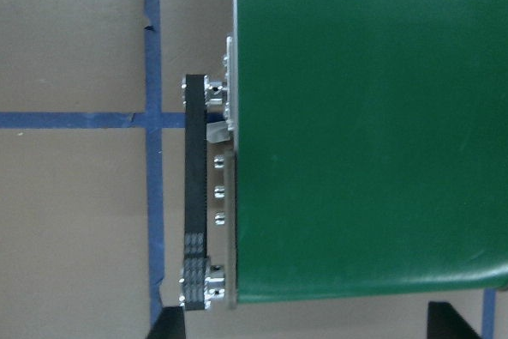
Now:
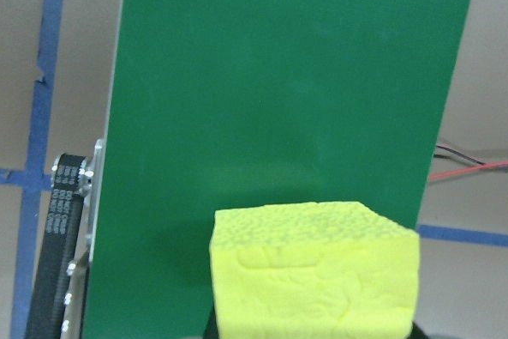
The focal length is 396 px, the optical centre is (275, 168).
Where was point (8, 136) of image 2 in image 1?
[127, 82]
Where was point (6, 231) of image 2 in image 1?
[135, 171]
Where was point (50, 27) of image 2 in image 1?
out of view
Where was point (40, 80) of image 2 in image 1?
[149, 26]
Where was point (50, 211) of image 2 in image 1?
[188, 120]
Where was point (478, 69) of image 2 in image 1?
out of view
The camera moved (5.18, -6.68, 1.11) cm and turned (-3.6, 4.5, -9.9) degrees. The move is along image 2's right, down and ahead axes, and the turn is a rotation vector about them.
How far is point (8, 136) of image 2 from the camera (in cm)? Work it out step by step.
Match in image 1: (127, 82)
Lens distortion: small
Without the rotation = (127, 82) rotated by (3.6, -4.5, 9.9) degrees = (108, 24)
Parallax in y = 24 - 136 = -112 px
Pixels from centre = 24 - 168 = -144 px
Depth = (focal length * move down - pixels from centre * move ahead) / parallax = (396 * (-6.68) - (-144) * 1.11) / (-112) = (-2645.28 - (-159.84)) / (-112) = -2485.44 / (-112) = 22.2 cm
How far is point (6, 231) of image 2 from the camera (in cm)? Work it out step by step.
Match in image 1: (135, 171)
Lens distortion: small
Without the rotation = (135, 171) rotated by (3.6, -4.5, 9.9) degrees = (102, 118)
Parallax in y = 118 - 231 = -113 px
Pixels from centre = 118 - 168 = -50 px
Depth = (focal length * move down - pixels from centre * move ahead) / parallax = (396 * (-6.68) - (-50) * 1.11) / (-113) = (-2645.28 - (-55.5)) / (-113) = -2589.78 / (-113) = 22.9 cm
